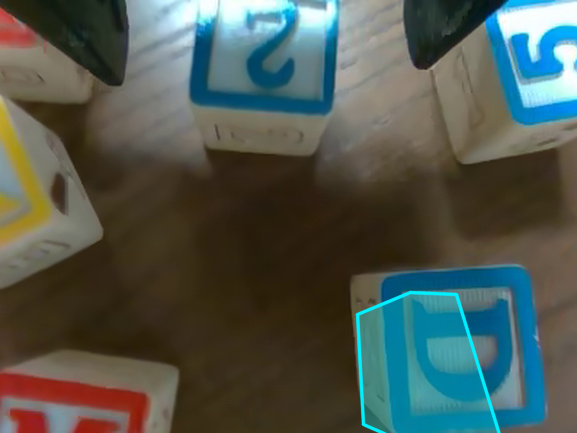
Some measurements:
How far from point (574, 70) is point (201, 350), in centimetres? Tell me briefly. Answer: The distance is about 10.4 cm.
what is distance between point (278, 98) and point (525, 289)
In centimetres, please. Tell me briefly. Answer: Around 6.0 cm, point to point.
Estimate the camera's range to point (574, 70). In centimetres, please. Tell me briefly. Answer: It's 9.7 cm away.
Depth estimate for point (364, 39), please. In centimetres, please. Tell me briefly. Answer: The camera is 12.8 cm from point (364, 39).
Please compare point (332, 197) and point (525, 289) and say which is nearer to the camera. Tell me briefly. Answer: Point (525, 289), by the look of it.
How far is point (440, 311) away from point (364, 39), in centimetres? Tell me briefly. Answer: 7.7 cm
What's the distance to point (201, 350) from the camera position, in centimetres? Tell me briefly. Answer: 11.6 cm or so.
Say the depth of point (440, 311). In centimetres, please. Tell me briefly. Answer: Its depth is about 8.9 cm.
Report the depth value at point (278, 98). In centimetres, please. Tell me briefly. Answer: About 9.3 cm from the camera.
